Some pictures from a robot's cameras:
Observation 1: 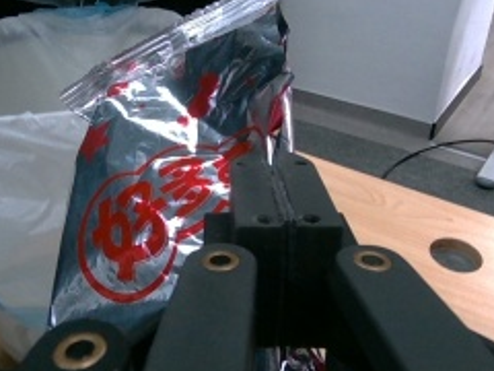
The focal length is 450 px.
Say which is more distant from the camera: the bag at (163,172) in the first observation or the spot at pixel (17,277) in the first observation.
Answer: The spot at pixel (17,277) in the first observation.
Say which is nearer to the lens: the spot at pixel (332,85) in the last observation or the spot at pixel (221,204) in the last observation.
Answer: The spot at pixel (221,204) in the last observation.
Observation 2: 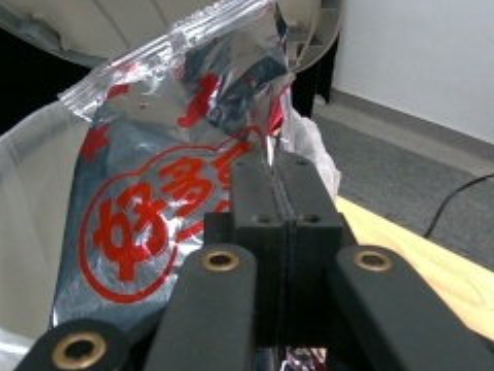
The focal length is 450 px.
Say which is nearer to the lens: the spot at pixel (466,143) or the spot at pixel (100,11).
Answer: The spot at pixel (100,11).
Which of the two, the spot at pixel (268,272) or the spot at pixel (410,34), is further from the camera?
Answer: The spot at pixel (410,34).
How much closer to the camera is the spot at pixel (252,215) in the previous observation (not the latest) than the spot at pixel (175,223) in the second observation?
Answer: 3.1 cm.
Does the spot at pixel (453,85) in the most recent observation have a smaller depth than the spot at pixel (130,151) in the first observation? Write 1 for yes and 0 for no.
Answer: 0
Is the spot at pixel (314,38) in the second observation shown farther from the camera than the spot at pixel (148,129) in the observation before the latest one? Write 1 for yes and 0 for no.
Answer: 1
